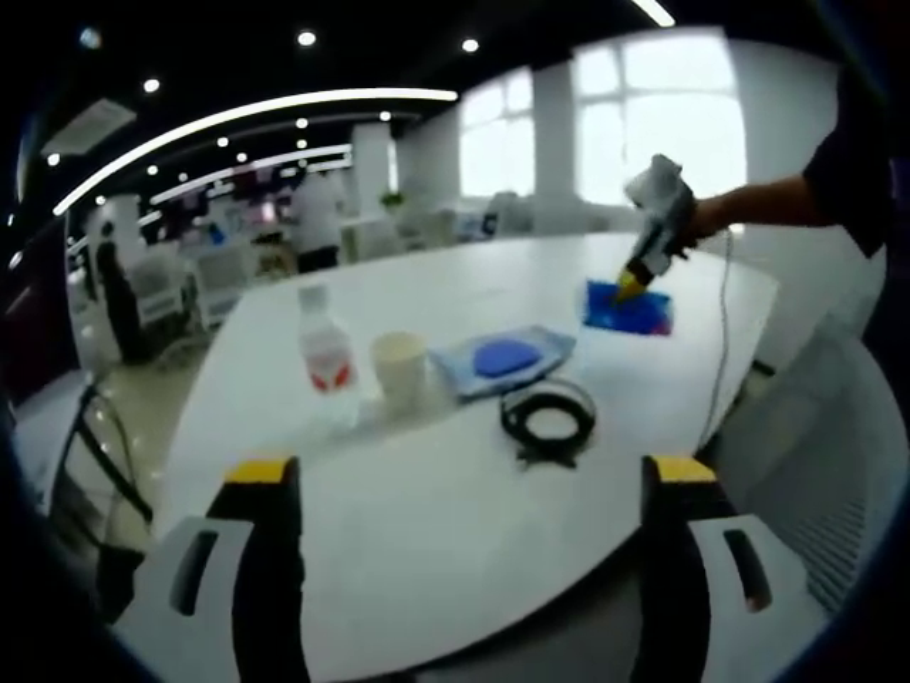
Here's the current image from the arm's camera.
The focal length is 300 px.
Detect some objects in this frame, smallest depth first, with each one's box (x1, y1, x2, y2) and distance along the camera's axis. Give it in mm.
clear plastic bottle: [299, 285, 360, 430], 284 mm
beige cup: [371, 332, 427, 417], 324 mm
black ring: [500, 378, 596, 468], 362 mm
white chair: [189, 243, 255, 332], 1706 mm
white chair: [529, 195, 594, 236], 1851 mm
white chair: [483, 192, 533, 239], 2460 mm
white chair: [390, 206, 427, 252], 3074 mm
white chair: [357, 218, 405, 262], 3101 mm
white chair: [424, 209, 456, 249], 3310 mm
green potted plant: [380, 191, 405, 213], 3540 mm

